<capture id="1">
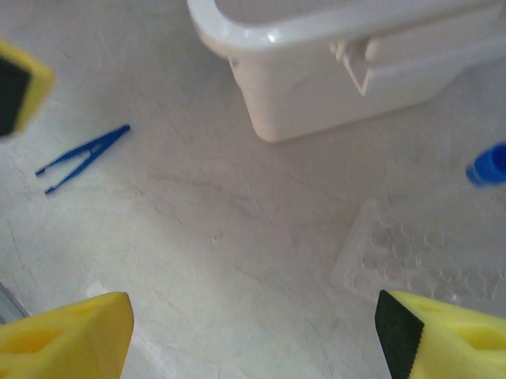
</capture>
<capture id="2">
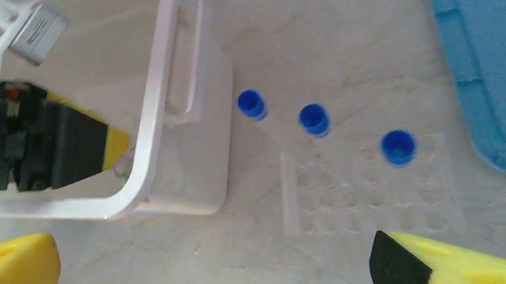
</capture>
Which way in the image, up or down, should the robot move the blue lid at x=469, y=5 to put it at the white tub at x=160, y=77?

down

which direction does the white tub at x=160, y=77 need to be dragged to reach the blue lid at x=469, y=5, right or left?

right

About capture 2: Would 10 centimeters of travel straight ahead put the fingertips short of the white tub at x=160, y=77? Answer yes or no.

yes

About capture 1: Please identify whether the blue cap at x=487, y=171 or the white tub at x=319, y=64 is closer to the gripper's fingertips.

the blue cap

